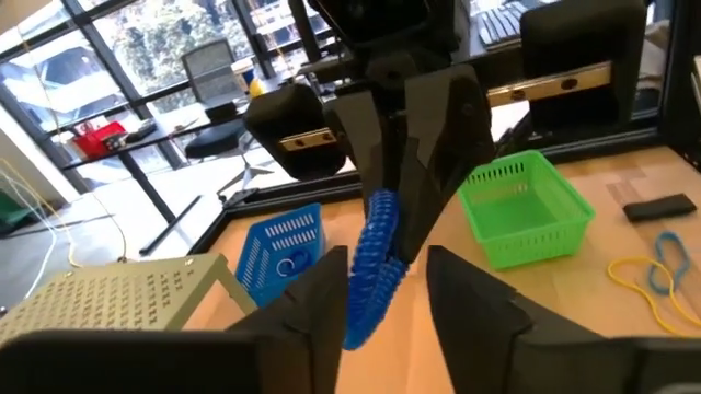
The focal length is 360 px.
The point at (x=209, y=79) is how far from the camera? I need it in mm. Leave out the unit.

2774

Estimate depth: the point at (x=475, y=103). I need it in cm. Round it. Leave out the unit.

15

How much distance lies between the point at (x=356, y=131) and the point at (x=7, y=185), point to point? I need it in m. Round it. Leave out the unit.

4.88

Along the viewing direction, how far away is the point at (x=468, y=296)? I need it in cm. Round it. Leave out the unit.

8

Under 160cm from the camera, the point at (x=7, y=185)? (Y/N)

N

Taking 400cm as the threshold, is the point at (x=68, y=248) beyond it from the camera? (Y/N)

N

